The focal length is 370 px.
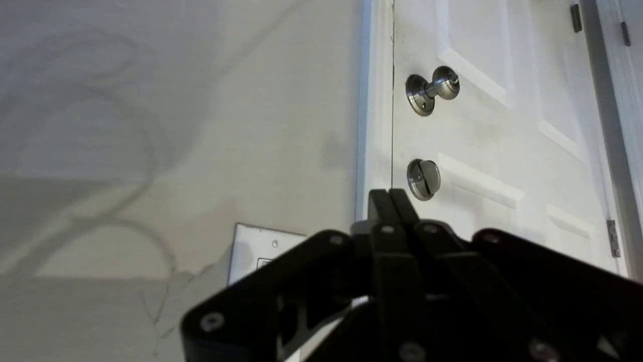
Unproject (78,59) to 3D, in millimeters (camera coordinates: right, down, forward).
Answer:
(-184, -93, 278)

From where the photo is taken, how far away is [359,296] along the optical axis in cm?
12.7

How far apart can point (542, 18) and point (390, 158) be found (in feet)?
2.770

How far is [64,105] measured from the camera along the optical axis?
0.268m

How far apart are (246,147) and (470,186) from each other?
42.8cm

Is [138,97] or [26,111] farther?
[138,97]

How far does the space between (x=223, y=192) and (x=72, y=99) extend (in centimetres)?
13.3

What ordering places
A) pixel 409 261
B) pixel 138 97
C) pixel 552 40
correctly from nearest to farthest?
pixel 409 261 → pixel 138 97 → pixel 552 40

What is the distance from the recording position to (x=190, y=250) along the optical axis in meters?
0.308

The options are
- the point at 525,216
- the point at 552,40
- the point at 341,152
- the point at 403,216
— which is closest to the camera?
the point at 403,216

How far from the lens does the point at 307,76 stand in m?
0.419

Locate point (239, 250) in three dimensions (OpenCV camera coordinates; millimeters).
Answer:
(-75, 61, 332)

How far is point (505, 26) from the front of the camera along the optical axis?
83.5 cm

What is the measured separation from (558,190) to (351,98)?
67.2 centimetres

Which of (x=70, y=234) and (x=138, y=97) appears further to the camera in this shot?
(x=138, y=97)

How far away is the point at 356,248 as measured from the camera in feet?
0.413

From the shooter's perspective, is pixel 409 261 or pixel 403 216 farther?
pixel 403 216

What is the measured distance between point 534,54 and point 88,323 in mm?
1047

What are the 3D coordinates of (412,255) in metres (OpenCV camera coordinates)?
(0.026, 0.021, 0.106)

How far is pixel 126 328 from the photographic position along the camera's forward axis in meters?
0.270

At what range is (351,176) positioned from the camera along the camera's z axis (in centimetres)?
44.2

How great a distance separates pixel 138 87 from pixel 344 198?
9.36 inches

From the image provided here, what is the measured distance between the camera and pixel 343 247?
0.117 meters
